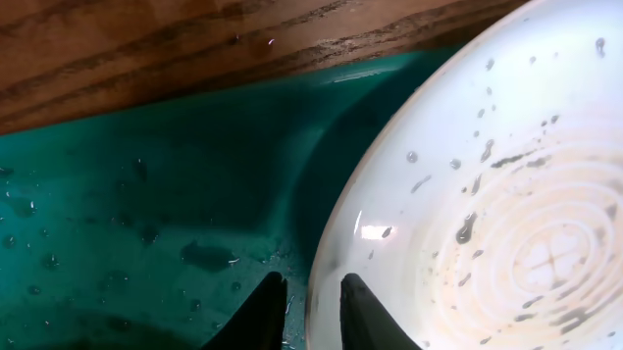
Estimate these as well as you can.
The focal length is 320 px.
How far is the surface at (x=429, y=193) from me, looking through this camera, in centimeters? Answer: roughly 10.1cm
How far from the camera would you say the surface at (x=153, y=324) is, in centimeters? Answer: roughly 11.8cm
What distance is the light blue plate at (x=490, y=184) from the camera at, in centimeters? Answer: roughly 10.4cm
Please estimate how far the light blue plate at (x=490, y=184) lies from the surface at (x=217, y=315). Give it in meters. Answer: roughly 0.108m
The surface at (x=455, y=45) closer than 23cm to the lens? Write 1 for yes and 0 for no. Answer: 1
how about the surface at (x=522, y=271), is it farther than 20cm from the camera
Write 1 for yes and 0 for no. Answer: 0
